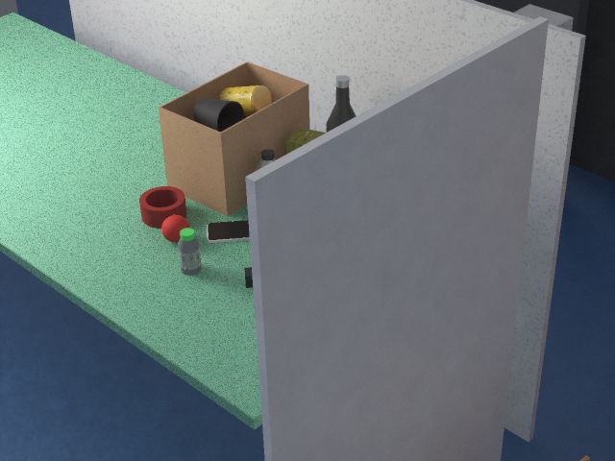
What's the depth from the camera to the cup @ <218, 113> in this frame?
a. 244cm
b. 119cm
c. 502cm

a.

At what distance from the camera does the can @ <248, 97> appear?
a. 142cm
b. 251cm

b.

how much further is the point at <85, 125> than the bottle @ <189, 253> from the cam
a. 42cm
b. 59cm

b.

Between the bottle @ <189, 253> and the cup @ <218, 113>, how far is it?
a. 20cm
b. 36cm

b.

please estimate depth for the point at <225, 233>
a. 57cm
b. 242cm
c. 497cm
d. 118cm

b.

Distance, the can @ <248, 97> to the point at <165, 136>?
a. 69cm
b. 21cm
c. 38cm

b.

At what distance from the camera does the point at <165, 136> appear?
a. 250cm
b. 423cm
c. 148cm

a.

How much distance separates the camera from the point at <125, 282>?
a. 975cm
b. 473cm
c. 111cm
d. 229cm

d.

